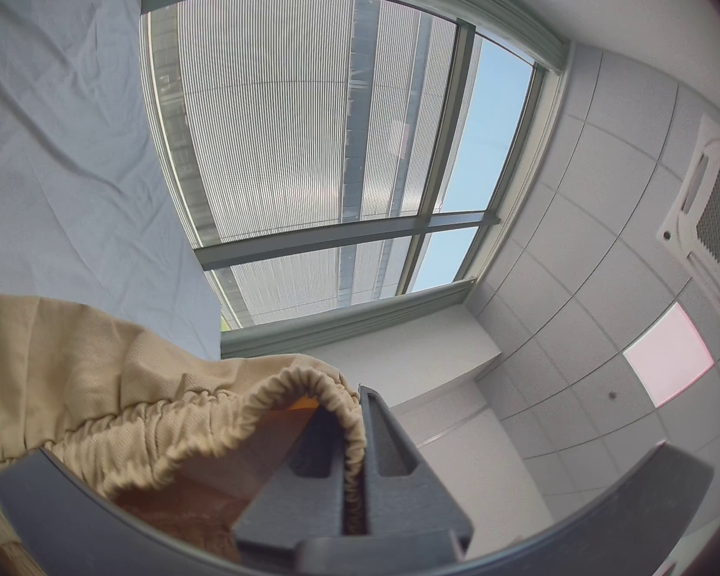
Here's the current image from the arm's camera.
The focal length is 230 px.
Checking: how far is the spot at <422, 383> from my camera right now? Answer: Looks like 2.07 meters.
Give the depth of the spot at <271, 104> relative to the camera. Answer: Its depth is about 0.84 meters.
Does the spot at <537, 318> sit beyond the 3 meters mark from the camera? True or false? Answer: False
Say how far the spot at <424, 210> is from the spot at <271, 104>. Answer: Around 1.31 meters, point to point.
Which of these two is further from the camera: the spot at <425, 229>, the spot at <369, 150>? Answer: The spot at <425, 229> lies farther out.
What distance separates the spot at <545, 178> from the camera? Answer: The camera is 1.45 meters from the spot at <545, 178>.
